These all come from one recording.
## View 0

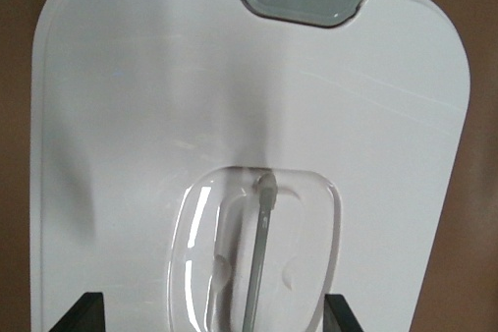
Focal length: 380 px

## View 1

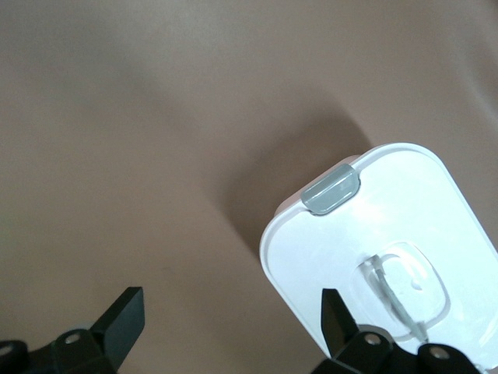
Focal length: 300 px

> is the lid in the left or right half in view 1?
right
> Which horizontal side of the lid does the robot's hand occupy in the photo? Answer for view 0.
right
